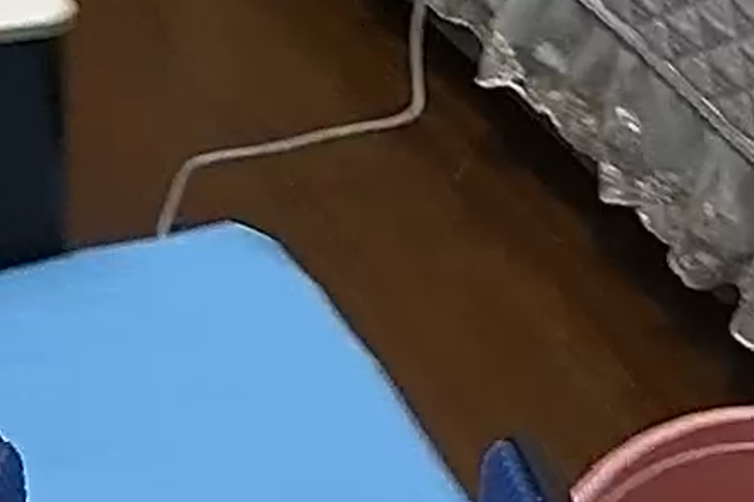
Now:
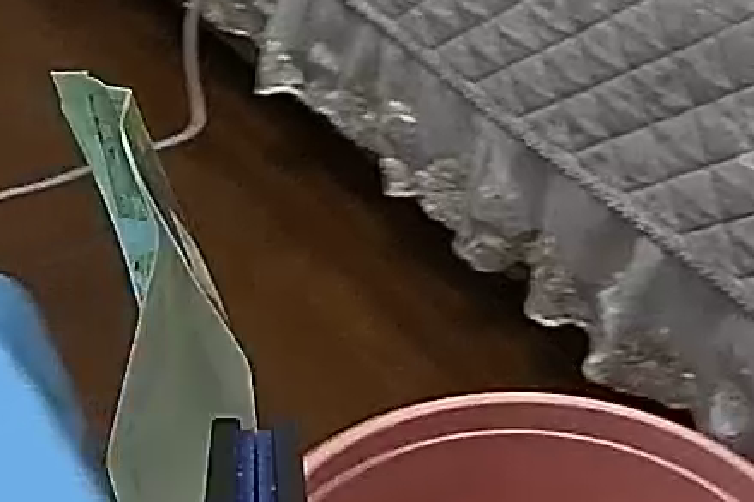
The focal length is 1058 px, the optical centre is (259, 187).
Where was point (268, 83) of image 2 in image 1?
[488, 75]
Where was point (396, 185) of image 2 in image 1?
[612, 193]
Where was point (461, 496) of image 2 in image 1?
out of view
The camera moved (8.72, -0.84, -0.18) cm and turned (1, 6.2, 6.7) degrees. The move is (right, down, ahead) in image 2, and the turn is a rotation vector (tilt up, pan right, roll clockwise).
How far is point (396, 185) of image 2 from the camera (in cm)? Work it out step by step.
Same point in image 1: (612, 193)
Lens distortion: too large to triangulate
Depth by eye ≈ 88.1 cm
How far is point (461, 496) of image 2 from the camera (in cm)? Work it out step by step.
Same point in image 1: out of view, so can't triangulate
Depth by eye ≈ 42.7 cm
